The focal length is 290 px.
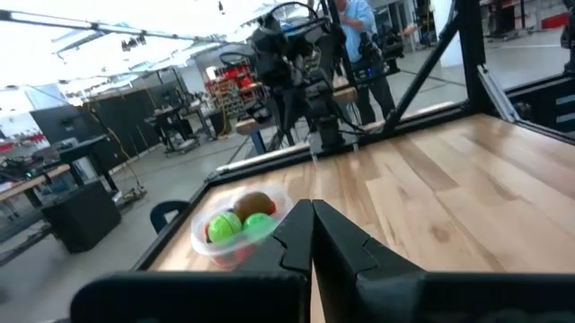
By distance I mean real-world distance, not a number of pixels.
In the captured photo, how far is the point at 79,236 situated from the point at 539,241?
150.26 inches

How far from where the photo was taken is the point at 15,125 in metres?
3.948

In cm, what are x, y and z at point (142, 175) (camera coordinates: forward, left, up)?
(489.3, 248.8, -17.8)

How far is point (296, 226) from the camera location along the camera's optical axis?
80mm

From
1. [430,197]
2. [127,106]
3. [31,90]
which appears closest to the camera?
[430,197]

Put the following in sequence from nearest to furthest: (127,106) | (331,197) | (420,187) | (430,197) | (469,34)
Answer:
(430,197) → (420,187) → (331,197) → (469,34) → (127,106)

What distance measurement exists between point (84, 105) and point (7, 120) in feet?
2.993

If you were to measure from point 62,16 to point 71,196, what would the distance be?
2576 mm

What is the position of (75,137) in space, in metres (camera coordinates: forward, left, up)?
(3.912, 2.904, 0.370)

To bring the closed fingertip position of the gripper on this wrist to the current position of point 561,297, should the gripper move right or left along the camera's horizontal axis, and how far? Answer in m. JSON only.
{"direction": "right", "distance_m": 0.024}

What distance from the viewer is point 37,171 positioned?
331.9 centimetres

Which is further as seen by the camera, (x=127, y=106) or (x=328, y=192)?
(x=127, y=106)

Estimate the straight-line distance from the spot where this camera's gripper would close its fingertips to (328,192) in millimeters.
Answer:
474

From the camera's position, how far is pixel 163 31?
16.040 feet

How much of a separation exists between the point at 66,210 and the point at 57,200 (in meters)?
0.239

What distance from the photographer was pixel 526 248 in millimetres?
306

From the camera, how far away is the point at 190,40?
507.2cm

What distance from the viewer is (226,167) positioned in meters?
0.898

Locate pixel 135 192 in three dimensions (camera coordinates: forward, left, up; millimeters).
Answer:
(4161, 2221, -397)

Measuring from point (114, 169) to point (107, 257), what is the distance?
8.654 ft

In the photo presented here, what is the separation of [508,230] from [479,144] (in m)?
0.272

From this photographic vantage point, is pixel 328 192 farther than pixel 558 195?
Yes

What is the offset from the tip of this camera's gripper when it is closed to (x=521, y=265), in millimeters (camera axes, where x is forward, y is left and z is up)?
(179, -222, -82)

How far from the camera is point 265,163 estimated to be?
2.781 ft

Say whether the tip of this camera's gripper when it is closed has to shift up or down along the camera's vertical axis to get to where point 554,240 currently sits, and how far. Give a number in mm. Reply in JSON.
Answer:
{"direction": "down", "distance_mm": 60}

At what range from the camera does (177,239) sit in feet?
1.954

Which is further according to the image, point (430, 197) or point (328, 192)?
point (328, 192)
